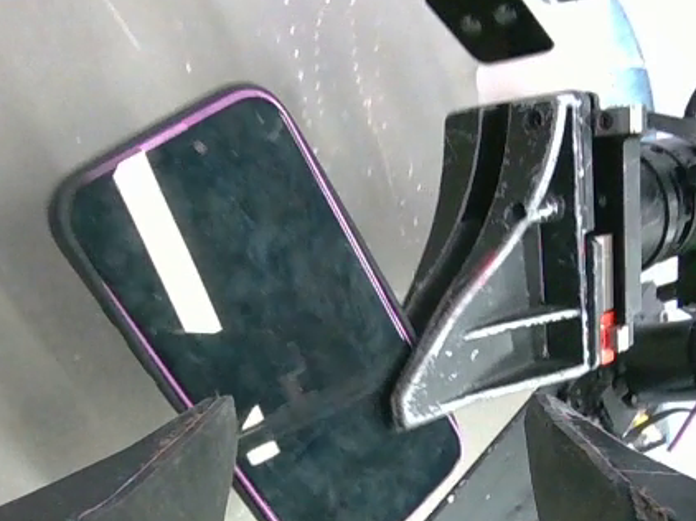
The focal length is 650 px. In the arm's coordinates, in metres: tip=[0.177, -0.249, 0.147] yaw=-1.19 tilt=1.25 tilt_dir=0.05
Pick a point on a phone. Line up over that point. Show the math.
Phone: pixel (210, 236)
Spot straight below the gripper: (246, 429)
Gap right in the picture ~ -0.021 m
Gap up in the picture ~ 0.052 m
Picture right, in the arm's axes = (cos(yaw), sin(yaw)) = (cos(-1.19), sin(-1.19)) = (0.372, -0.928)
Picture up, in the arm's axes = (-sin(yaw), cos(yaw)) = (0.928, 0.372)
Move = gap right * picture right + gap up * picture up = -0.021 * (0.372, -0.928) + 0.052 * (0.928, 0.372) = (0.040, 0.039) m
New position = tip + move = (0.177, -0.249) + (0.040, 0.039) = (0.217, -0.210) m
Length of the move = sqrt(0.040**2 + 0.039**2) = 0.056 m
Lined up already (within 0.02 m)? 0.056 >= 0.02, so no
